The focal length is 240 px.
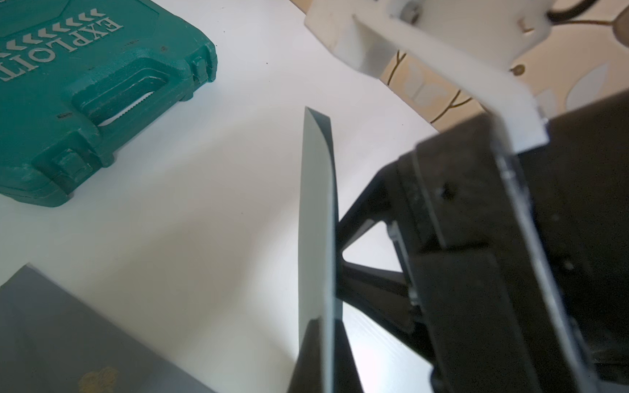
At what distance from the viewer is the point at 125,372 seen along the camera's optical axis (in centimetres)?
19.4

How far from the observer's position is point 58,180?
0.215 meters

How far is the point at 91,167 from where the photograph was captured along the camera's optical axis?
23.8 cm

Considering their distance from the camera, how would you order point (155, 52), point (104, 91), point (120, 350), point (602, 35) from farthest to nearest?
1. point (602, 35)
2. point (155, 52)
3. point (104, 91)
4. point (120, 350)

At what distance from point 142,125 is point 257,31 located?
0.275 m

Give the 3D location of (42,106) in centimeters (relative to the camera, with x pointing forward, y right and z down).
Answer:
(21.3, -22.5, -7.0)

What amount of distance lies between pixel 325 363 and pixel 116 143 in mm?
275

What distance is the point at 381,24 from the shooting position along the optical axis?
0.077m

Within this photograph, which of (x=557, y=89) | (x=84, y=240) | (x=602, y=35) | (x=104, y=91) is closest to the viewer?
(x=84, y=240)

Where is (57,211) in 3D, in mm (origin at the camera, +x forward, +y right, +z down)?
(229, -228, 13)

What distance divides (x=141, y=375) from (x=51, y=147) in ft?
0.594

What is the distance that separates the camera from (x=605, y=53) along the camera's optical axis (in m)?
0.327

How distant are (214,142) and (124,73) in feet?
0.341

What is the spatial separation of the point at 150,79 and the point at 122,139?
83 mm

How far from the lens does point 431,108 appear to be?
521 millimetres

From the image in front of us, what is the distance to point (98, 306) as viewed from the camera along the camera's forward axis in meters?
0.207

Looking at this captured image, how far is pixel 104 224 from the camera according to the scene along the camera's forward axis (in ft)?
0.767

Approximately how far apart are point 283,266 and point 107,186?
18.8 cm

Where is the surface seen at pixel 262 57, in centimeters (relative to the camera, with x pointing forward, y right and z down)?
(40.4, -8.4, -21.4)

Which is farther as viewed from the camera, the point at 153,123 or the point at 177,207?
the point at 153,123

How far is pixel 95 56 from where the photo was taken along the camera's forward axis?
249 millimetres

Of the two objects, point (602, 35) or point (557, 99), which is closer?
point (602, 35)

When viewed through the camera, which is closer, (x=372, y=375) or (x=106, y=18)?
(x=372, y=375)
